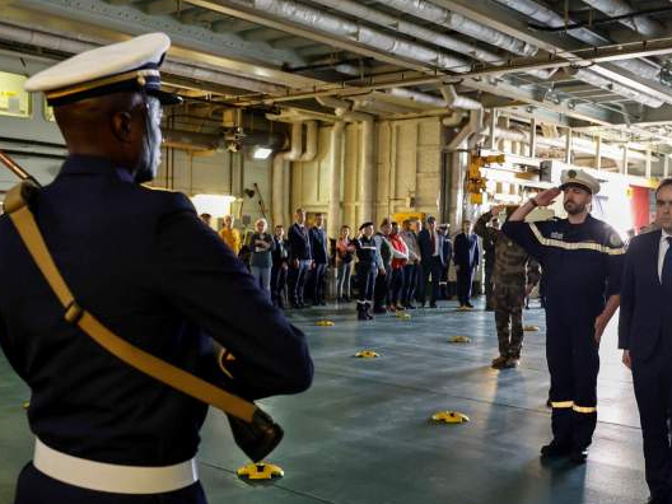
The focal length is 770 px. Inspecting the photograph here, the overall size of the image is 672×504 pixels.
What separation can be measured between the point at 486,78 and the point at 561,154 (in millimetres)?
10032

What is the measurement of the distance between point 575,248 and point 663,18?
7.85m

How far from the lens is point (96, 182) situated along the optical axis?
1.52m

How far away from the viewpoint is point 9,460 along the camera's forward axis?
16.9ft

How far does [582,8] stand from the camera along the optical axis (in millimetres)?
11770

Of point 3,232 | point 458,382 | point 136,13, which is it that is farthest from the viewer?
point 136,13

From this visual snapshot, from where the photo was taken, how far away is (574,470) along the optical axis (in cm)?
537

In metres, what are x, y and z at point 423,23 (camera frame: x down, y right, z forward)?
(-3.37, 1.28, 11.72)

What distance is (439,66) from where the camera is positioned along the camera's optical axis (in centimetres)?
1325

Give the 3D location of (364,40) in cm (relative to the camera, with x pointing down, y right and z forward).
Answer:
(-310, 41, 1158)

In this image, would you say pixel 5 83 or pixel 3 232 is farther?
pixel 5 83

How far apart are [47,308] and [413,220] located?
57.3 ft

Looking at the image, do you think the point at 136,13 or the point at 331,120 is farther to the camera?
the point at 331,120

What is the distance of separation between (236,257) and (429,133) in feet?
59.6

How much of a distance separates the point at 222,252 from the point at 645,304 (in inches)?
146

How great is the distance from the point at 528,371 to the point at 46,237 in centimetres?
842

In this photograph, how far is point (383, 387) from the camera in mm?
7936

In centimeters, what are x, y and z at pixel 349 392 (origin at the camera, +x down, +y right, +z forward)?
(141, 13, 763)

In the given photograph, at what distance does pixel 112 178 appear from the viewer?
152 centimetres

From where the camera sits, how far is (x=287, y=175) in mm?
21043

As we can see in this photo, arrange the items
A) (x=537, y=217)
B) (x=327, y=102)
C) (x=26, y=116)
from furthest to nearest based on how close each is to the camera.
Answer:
1. (x=327, y=102)
2. (x=26, y=116)
3. (x=537, y=217)

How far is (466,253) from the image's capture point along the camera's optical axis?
55.8 ft

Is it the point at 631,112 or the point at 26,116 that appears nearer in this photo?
the point at 26,116
